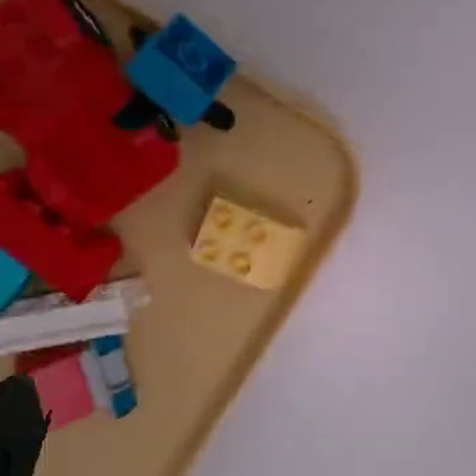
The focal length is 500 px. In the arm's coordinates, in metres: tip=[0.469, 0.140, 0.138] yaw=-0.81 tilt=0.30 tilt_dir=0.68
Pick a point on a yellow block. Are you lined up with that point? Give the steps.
Yellow block: at (243, 244)
Going straight down, the gripper lands at: (277, 246)
Error right in the picture ≈ -0.016 m
Error up in the picture ≈ 0.001 m
Picture right, in the arm's axes = (cos(yaw), sin(yaw)) = (cos(-0.81), sin(-0.81)) = (0.689, -0.724)
Picture up, in the arm's axes = (-sin(yaw), cos(yaw)) = (0.724, 0.689)
Move = error right * picture right + error up * picture up = -0.016 * (0.689, -0.724) + 0.001 * (0.724, 0.689) = (-0.010, 0.012) m
Target = tip + move = (0.469, 0.140) + (-0.010, 0.012) = (0.459, 0.152) m
Distance to move = sqrt((-0.010)^2 + 0.012^2) = 0.016 m
Lined up (within 0.02 m)? 0.016 < 0.02, so yes
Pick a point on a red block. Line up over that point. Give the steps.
Red block: at (72, 257)
Going straight down, the gripper lands at: (277, 246)
Error right in the picture ≈ -0.088 m
Error up in the picture ≈ -0.001 m
Picture right, in the arm's axes = (cos(yaw), sin(yaw)) = (cos(-0.81), sin(-0.81)) = (0.689, -0.724)
Picture up, in the arm's axes = (-sin(yaw), cos(yaw)) = (0.724, 0.689)
Move = error right * picture right + error up * picture up = -0.088 * (0.689, -0.724) + (-0.001) * (0.724, 0.689) = (-0.061, 0.063) m
Target = tip + move = (0.469, 0.140) + (-0.061, 0.063) = (0.408, 0.203) m
Distance to move = sqrt((-0.061)^2 + 0.063^2) = 0.088 m
Lined up to begin with (within 0.02 m)? 0.088 >= 0.02, so no
